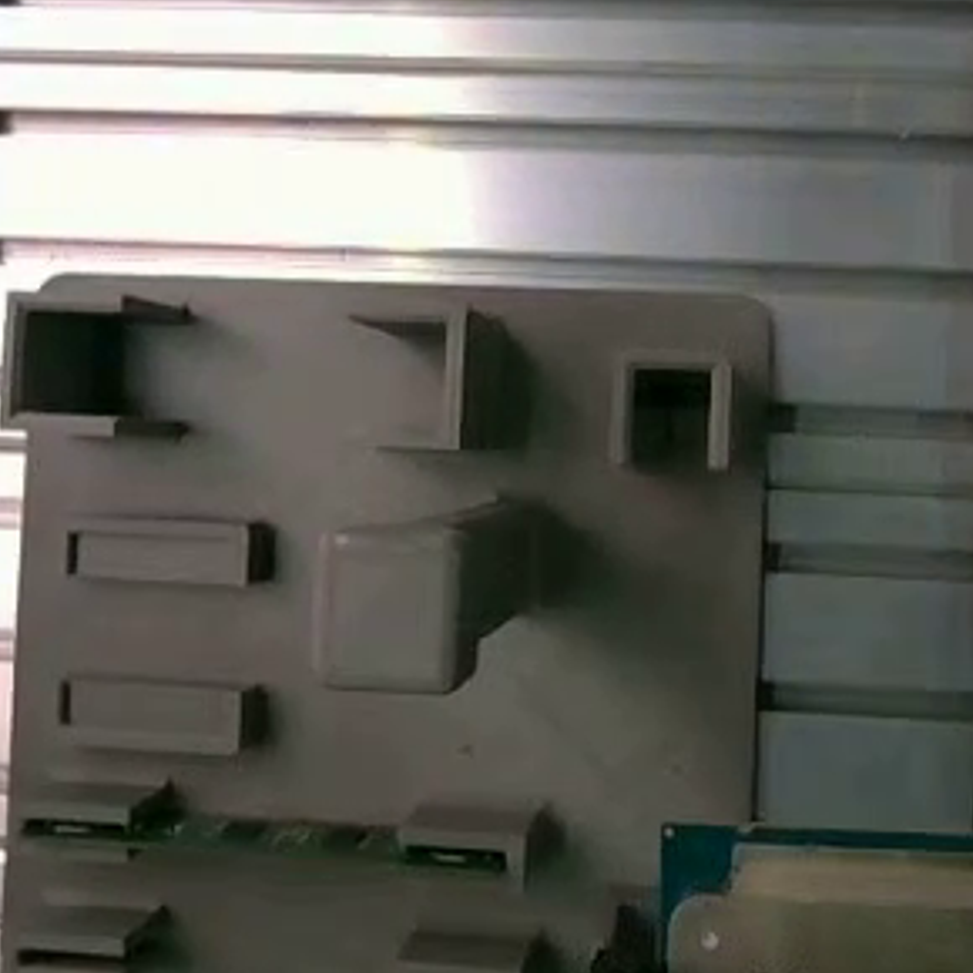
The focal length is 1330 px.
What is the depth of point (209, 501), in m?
0.38
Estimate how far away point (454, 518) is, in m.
0.29
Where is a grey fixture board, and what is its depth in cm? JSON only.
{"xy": [394, 595], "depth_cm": 24.0}
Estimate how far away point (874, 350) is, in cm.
37.8
